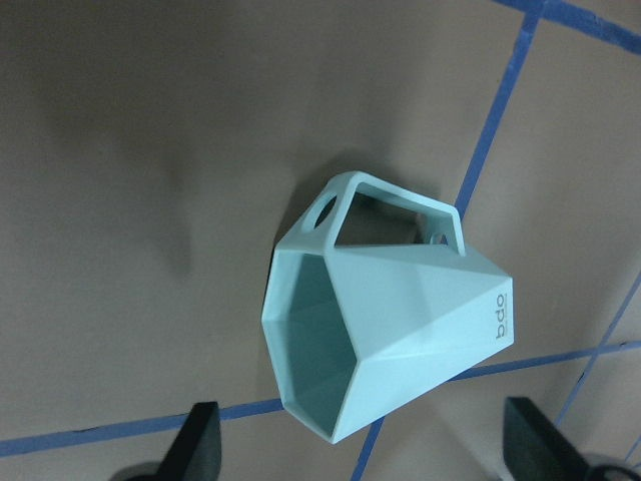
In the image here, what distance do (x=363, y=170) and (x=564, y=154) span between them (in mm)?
143

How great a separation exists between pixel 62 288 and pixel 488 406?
0.33m

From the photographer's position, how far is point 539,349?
380 mm

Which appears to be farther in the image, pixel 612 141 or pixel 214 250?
pixel 612 141

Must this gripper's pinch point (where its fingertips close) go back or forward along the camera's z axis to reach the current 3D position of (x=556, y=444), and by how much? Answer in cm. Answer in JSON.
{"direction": "back", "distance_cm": 4.5}

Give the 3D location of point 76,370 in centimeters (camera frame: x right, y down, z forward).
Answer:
(-10.8, 5.6, 20.3)

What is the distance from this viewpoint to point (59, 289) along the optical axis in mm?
184

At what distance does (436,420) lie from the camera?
358mm

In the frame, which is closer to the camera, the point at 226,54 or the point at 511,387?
the point at 226,54

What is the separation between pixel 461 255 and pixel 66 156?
0.577 ft

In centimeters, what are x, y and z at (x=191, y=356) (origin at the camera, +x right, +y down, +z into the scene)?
(-6.4, 5.6, 22.8)

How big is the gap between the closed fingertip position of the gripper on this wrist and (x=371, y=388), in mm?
17

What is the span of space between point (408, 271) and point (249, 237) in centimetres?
7.2

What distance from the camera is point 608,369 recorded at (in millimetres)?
463

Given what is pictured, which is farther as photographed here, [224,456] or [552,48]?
[224,456]

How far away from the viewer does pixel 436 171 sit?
24.3cm

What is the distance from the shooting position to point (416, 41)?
204mm

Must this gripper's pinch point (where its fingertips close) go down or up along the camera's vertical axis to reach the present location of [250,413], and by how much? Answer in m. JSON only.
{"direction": "down", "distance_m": 0.040}

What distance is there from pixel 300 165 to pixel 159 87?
0.07 m

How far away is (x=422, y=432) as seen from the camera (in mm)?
358

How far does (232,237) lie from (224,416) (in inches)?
4.33

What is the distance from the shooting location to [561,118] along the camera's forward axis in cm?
26.7

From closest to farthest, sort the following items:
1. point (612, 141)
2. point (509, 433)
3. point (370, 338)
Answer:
point (509, 433) < point (370, 338) < point (612, 141)

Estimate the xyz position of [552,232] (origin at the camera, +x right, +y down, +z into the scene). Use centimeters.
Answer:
(15.5, -0.6, 31.4)

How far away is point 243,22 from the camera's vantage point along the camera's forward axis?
0.557ft

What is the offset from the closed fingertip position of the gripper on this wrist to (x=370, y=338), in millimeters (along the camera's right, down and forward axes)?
(5, -22, 10)

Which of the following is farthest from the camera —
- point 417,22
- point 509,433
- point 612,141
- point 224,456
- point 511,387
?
point 511,387
